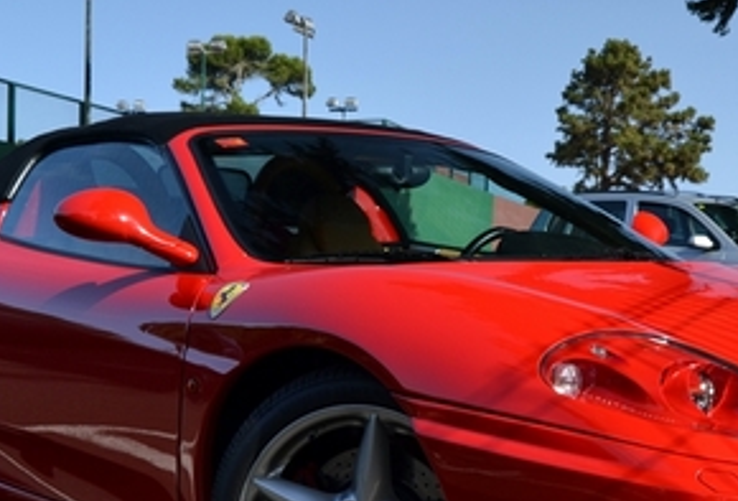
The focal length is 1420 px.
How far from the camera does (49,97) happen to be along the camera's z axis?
24.3 meters

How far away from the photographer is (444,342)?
2.55 meters

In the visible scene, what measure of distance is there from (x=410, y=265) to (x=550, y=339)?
0.54m

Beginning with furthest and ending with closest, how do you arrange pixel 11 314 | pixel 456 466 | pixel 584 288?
pixel 11 314, pixel 584 288, pixel 456 466

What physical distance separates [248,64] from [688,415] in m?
73.5

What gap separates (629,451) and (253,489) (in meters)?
0.84

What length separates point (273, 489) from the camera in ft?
8.99

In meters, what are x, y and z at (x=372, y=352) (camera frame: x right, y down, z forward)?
(0.01, 0.19, 2.61)

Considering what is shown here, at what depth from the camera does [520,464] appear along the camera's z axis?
233 cm

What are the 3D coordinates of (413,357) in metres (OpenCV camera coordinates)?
(0.08, 0.19, 2.55)

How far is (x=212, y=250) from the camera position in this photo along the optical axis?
10.4 feet

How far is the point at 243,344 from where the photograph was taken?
287 centimetres

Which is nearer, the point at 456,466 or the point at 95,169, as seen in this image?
the point at 456,466

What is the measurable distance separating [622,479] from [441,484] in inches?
14.2

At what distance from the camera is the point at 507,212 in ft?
12.0

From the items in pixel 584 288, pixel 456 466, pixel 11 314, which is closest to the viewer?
pixel 456 466

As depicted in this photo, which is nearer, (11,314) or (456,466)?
(456,466)

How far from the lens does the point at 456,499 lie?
2.42m

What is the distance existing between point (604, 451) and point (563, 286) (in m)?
0.65

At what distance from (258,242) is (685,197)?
10.3 m

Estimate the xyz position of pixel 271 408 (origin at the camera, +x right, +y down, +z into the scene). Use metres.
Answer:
(-0.19, 0.31, 2.77)

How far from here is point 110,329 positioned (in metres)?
3.19
